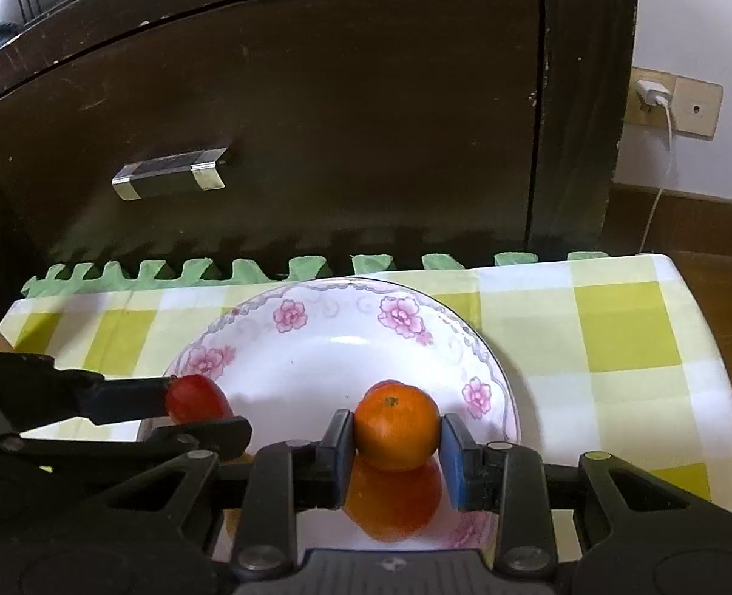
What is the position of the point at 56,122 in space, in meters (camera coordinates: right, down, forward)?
(-0.234, -0.133, 0.263)

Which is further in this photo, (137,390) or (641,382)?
(641,382)

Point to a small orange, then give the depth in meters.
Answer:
(396, 428), 0.133 meters

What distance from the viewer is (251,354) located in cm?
25.1

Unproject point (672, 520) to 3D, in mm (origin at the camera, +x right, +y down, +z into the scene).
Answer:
(50, 36, 55)

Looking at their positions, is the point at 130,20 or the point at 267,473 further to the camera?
the point at 130,20

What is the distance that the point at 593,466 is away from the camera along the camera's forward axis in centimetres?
8.0

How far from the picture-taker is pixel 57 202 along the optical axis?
12.72 inches

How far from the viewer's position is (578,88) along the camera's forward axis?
0.643 ft

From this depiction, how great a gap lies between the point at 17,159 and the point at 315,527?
1.233 ft

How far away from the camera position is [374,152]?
25.3 cm

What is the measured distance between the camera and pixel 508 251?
28.4 centimetres

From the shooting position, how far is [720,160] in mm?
541

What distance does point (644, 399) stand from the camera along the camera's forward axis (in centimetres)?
19.8

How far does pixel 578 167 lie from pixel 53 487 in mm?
272

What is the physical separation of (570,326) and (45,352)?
39.0 centimetres

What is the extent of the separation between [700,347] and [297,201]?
263 millimetres

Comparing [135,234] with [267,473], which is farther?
[135,234]
